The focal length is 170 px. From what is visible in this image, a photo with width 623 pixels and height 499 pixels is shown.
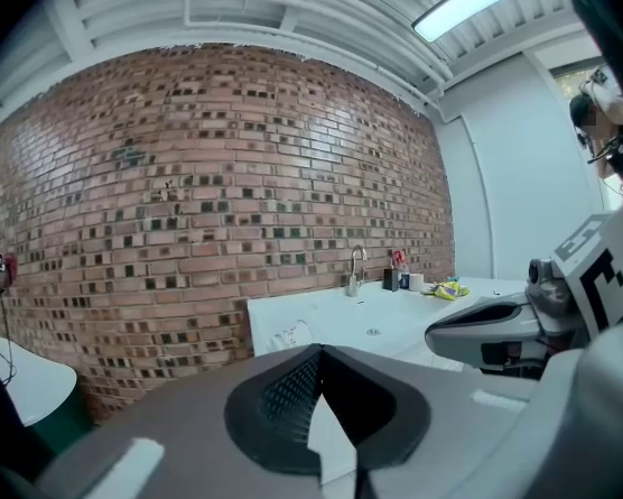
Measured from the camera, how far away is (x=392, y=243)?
3.374 feet

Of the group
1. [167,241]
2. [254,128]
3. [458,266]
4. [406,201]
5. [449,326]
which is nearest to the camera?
[449,326]

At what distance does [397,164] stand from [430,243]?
2.266ft

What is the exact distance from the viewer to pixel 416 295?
761mm

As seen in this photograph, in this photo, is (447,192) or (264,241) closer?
(264,241)

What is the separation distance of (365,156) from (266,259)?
885mm

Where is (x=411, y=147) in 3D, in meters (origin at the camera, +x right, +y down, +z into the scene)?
(0.851, -0.899, 1.215)

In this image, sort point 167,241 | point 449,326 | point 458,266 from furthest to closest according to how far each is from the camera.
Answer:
1. point 458,266
2. point 167,241
3. point 449,326

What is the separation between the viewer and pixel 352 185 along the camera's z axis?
0.932 meters

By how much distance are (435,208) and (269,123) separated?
4.705ft

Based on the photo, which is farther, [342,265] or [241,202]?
[342,265]

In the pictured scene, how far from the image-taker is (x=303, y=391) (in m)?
0.070

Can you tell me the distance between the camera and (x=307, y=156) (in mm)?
838

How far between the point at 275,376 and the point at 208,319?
0.745 metres

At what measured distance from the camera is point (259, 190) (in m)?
0.739

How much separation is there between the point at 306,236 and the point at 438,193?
1400 millimetres

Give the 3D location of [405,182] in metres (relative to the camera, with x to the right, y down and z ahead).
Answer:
(0.693, -0.516, 1.127)

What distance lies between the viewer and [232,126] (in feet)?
2.300

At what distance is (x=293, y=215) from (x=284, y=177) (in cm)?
19.3

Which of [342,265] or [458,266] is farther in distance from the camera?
[458,266]

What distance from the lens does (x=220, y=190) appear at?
2.215 ft

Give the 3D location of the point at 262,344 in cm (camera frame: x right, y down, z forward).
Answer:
(-12.1, 23.1, 36.9)

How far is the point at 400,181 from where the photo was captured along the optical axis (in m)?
1.106
